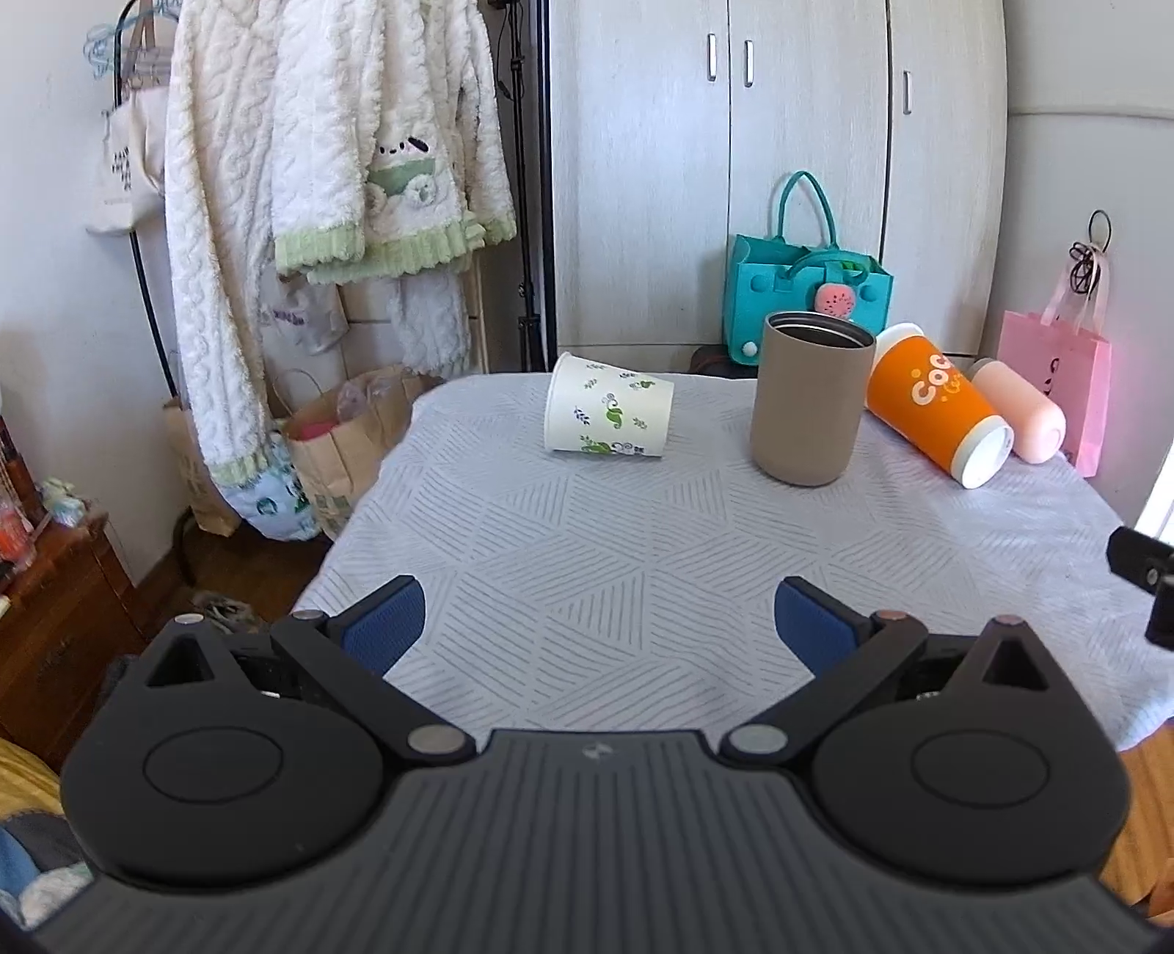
Someone behind the camera is looking at the upright tan tumbler. Which way should they turn their head to see the paper cup, left or right?
Answer: left
If a tape measure were stretched from the upright tan tumbler to the paper cup, which way would it unroll in the image, left or right?
Answer: left
